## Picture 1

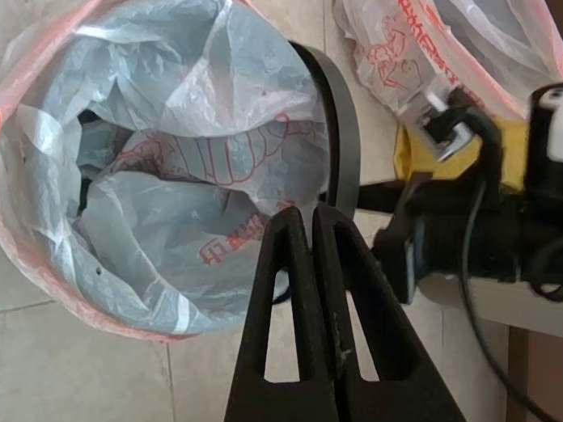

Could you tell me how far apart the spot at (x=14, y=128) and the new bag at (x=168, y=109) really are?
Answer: 11.3 cm
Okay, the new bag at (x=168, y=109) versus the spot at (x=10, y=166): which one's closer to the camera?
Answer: The spot at (x=10, y=166)
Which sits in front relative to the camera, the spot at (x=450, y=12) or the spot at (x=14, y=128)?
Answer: The spot at (x=14, y=128)
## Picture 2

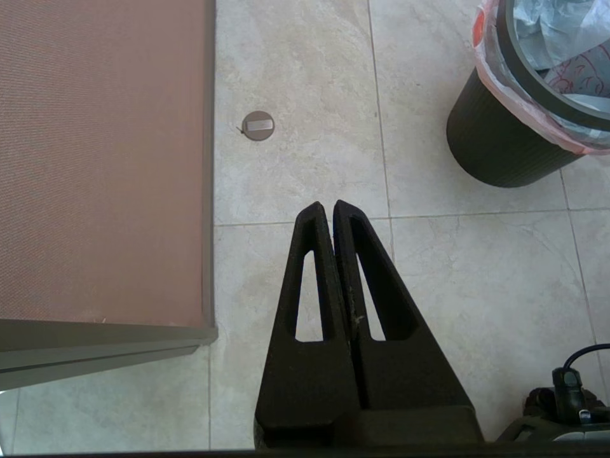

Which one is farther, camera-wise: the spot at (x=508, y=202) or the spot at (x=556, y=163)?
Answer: The spot at (x=508, y=202)
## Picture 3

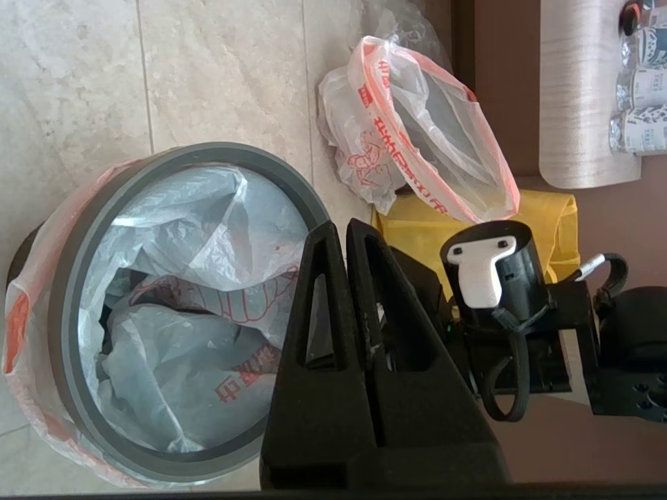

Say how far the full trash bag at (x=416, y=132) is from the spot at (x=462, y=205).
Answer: 16.8 cm
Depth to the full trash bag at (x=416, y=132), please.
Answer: 76.3 cm
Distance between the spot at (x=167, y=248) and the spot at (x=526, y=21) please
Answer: 103.8 cm
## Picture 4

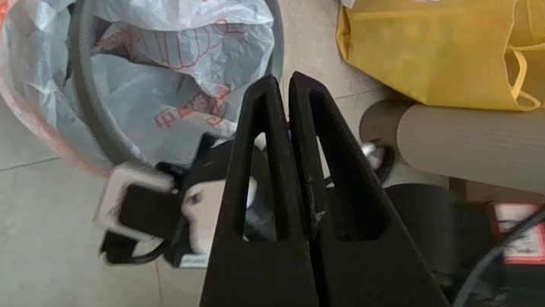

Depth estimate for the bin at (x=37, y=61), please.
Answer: 40.2 cm
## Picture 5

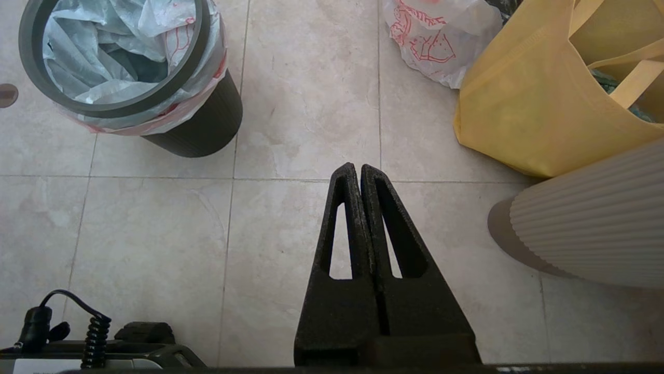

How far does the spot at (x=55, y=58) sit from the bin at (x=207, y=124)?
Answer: 22.1 cm
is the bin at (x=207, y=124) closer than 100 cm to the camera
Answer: Yes
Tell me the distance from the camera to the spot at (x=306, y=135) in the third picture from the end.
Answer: 79.4 cm
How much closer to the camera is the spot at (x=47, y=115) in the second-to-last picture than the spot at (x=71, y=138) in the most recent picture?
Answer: 30.2 cm
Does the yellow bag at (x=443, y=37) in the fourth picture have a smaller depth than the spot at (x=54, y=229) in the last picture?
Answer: No
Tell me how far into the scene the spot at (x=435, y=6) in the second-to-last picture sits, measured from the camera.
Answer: 86.6 cm
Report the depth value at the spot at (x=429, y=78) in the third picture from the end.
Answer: 77.6 cm
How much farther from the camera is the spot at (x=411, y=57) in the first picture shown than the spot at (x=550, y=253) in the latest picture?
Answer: 30.3 cm
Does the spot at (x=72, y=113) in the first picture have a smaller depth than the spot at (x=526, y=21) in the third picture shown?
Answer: Yes
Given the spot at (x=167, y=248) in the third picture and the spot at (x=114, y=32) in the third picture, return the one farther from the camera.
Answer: The spot at (x=114, y=32) in the third picture
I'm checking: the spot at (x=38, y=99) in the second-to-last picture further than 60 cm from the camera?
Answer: No
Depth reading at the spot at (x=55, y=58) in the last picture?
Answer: 47.8 cm
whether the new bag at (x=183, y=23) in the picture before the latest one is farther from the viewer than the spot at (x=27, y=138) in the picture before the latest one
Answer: No
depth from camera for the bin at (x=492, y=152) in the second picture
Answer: 62.7 cm
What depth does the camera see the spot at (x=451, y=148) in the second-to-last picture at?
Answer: 93.1 cm
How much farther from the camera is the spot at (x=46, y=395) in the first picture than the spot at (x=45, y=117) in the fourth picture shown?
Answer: 17.1 cm
